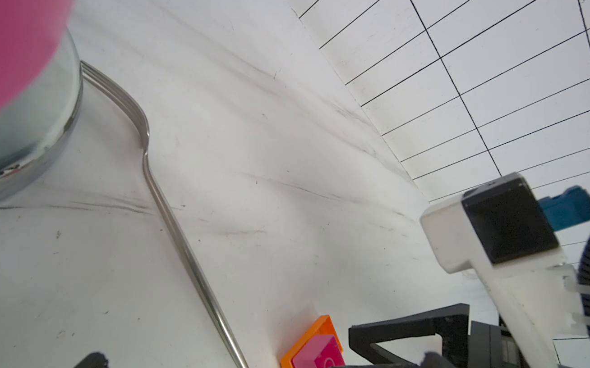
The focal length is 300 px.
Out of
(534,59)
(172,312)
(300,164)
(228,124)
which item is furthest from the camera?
(534,59)

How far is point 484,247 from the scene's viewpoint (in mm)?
146

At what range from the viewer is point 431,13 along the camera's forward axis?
0.475 m

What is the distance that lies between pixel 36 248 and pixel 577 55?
666 mm

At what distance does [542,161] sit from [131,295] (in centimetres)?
70.4

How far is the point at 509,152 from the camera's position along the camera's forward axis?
60.3 centimetres

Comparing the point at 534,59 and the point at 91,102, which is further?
the point at 534,59

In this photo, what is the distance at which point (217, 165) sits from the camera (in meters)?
0.238

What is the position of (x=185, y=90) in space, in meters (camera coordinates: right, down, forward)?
(-0.088, -0.069, 0.236)

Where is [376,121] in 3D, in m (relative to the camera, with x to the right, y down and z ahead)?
(0.148, -0.108, 0.592)

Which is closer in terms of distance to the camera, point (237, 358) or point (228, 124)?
point (237, 358)

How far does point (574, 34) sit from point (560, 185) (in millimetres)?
280

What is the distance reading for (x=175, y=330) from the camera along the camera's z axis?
16.7cm

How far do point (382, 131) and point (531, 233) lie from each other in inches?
19.03

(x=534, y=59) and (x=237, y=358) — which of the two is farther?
(x=534, y=59)

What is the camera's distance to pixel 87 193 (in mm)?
153

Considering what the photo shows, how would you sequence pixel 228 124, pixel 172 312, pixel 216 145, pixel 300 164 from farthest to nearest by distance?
pixel 300 164 → pixel 228 124 → pixel 216 145 → pixel 172 312

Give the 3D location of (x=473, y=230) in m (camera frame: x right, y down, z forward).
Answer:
(0.080, 0.020, 0.148)

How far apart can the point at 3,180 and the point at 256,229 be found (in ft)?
0.545

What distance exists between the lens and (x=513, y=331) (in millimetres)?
142

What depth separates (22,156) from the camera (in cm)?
12.3

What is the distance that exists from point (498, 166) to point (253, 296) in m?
0.583

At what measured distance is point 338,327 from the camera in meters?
0.297
